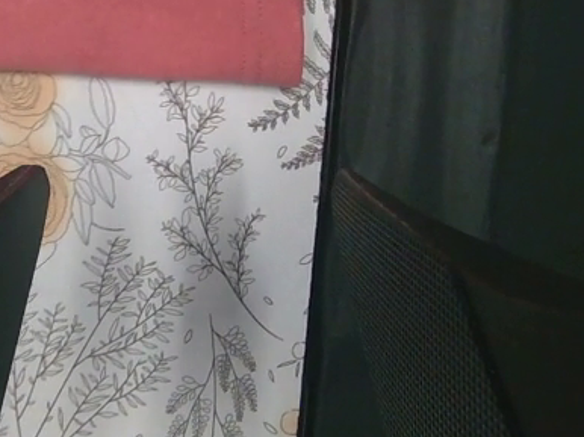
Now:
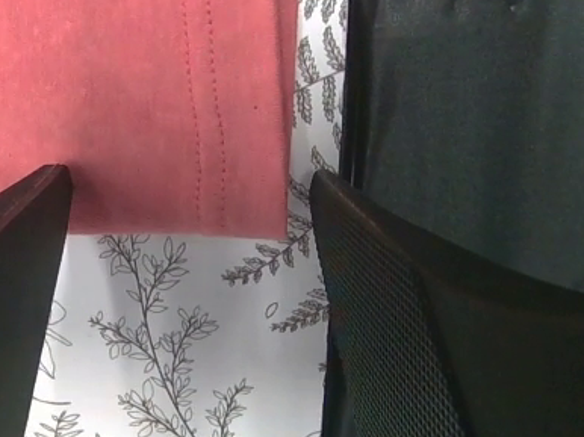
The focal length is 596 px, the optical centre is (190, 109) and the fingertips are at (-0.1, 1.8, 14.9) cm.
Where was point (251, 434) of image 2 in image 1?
[261, 257]
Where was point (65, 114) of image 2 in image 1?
out of view
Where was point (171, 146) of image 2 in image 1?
[225, 15]
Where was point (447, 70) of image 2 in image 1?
out of view
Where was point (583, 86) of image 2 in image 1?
out of view
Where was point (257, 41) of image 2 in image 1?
out of view
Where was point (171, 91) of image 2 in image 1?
out of view
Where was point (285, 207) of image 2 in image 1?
[299, 66]
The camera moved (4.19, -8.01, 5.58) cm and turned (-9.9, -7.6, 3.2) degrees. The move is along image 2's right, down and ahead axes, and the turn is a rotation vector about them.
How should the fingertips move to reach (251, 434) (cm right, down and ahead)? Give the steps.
Match in image 1: (261, 257)
Lens distortion: small
With the camera's turn undone = (261, 257) rotated by (9.9, 7.6, -3.2) degrees = (345, 147)
Disparity in y = 147 - 434 = -287 px
Pixels from centre = 147 - 109 = 38 px
Depth = (focal length × move down - pixels from centre × move ahead) / disparity = (596 × (-8.01) - 38 × 5.58) / (-287) = (-4773.96 - 212.04) / (-287) = -4986 / (-287) = 17.4 cm
Right of the camera = (x - centre x) × depth / focal length = (251 - 190) × 17.4 / 596 = 1.8 cm
Down from the camera = (y - centre y) × depth / focal length = (434 - 109) × 17.4 / 596 = 9.5 cm
Offset = (right, down, depth) - fingertips = (1.8, 9.5, 17.4) - (-0.1, 1.8, 14.9) = (1.9, 7.7, 2.5) cm
Is that point where the fingertips would close? no
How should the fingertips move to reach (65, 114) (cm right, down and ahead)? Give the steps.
Match in image 1: out of view, so can't triangulate
Estimated depth ≈ 14.8 cm
Right of the camera = (x - centre x) × depth / focal length = (65 - 190) × 14.8 / 596 = -3.1 cm
Down from the camera = (y - centre y) × depth / focal length = (114 - 109) × 14.8 / 596 = 0.1 cm
Offset = (right, down, depth) - fingertips = (-3.1, 0.1, 14.8) - (-0.1, 1.8, 14.9) = (-3.0, -1.7, -0.1) cm
Is that point where the fingertips would close? maybe
